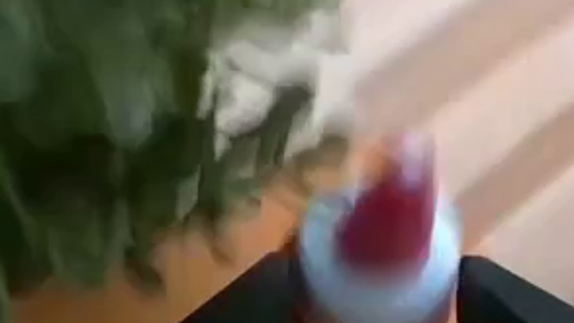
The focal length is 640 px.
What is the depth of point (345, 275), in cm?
9.8
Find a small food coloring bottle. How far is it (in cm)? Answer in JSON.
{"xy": [371, 261], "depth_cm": 9.7}
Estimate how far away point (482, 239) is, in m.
0.213
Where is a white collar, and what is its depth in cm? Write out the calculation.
Pixel: (371, 308)
Edges: (302, 265), (451, 286)
Apparent span = sqrt((451 - 302)^2 + (286 - 265)^2) = 150 px
Actual span ≈ 2.5 cm
Distance from the camera = focal length * actual span / apparent span = 640 * 2.5 / 150 = 10.7 cm
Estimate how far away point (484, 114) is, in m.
0.231
